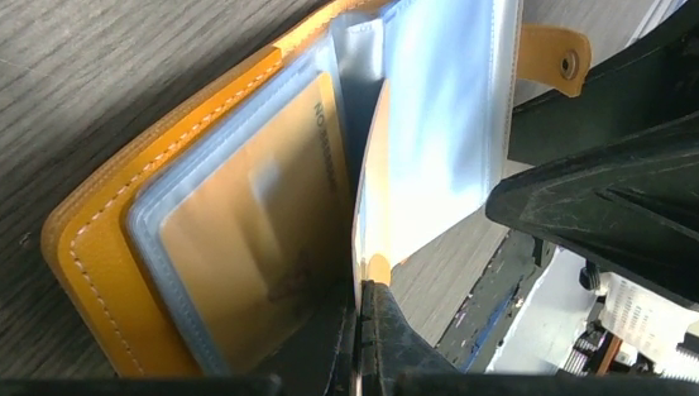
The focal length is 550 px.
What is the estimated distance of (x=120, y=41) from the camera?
9.1cm

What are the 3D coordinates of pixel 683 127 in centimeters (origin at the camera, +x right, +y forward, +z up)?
(9.7, 15.6, 2.1)

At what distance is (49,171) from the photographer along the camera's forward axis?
0.088 m

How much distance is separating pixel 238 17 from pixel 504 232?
0.240 meters

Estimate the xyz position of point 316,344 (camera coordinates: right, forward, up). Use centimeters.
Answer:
(-0.6, 9.5, -2.6)

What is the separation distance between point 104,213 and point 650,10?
1.565 ft

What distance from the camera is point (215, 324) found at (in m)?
0.105

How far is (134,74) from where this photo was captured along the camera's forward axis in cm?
9.5

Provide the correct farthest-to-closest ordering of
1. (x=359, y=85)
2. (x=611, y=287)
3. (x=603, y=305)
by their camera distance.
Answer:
(x=603, y=305)
(x=611, y=287)
(x=359, y=85)

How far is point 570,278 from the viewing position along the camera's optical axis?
563 mm

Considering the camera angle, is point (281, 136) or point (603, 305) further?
point (603, 305)

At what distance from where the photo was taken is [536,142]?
219mm

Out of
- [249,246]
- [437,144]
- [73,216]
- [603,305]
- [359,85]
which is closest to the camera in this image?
[73,216]

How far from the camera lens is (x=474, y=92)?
0.165 m

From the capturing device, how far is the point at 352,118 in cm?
13.2

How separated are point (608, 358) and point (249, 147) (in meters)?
3.023

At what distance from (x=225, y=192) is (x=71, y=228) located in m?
0.027

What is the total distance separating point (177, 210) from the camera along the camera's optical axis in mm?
91

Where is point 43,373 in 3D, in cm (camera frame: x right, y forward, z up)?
(-5.6, 9.9, -3.2)

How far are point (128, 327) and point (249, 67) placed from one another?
0.052 metres

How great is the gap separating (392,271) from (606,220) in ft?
0.251

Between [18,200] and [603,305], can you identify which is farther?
[603,305]

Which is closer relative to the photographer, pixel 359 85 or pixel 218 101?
pixel 218 101
